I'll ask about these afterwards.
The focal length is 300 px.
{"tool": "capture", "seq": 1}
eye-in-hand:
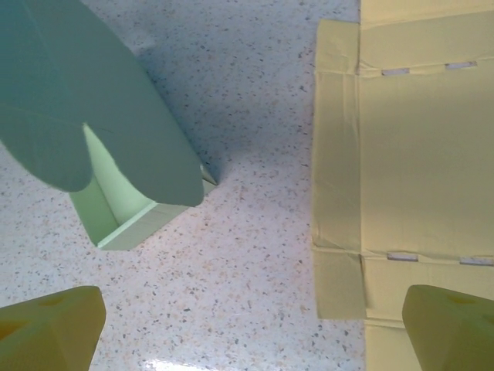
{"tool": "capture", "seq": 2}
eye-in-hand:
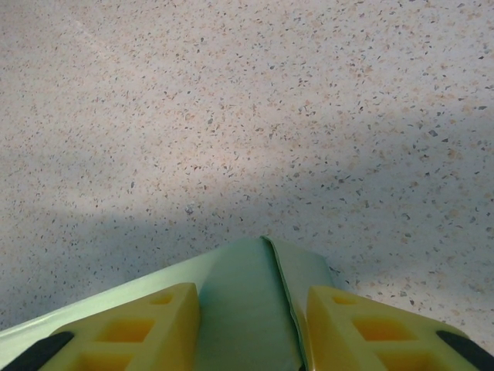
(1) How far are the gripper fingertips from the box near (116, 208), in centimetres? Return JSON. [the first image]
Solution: {"result_cm": 23.4}
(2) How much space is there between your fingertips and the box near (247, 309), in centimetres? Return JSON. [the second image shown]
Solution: {"result_cm": 0.6}
